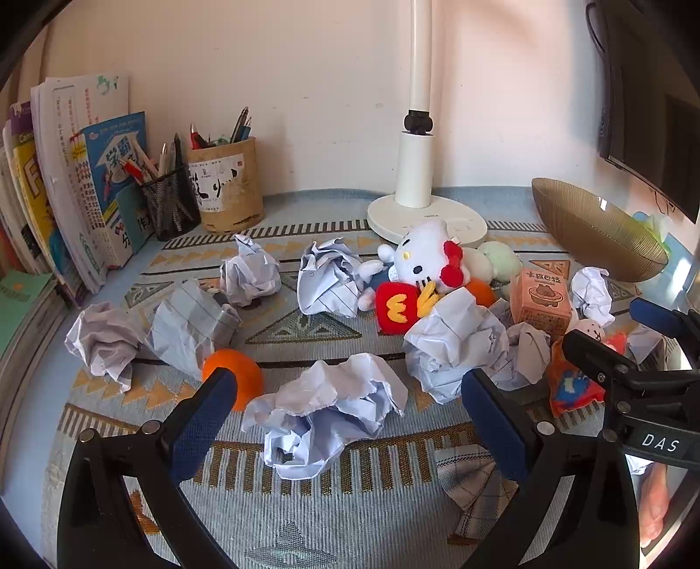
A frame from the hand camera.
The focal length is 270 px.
[request] How far away does the surface at column 281, row 425 sit from the point where this was shot?
[reply] 9.0 cm
[request] How far away does the surface at column 345, row 299 sit from the point where this was shot?
[reply] 19.3 cm
[request] How far away does the surface at column 135, row 224 sit from the point where this was shot?
[reply] 30.7 cm
[request] How far away does the surface at column 182, row 330 sit from the point where this was shot?
[reply] 14.5 cm
[request] How far away does the surface at column 373, row 419 sit from the point where this was shot?
[reply] 11.3 cm
[request] How far away does the surface at column 443, row 327 sit from the point where this was shot?
[reply] 12.3 cm
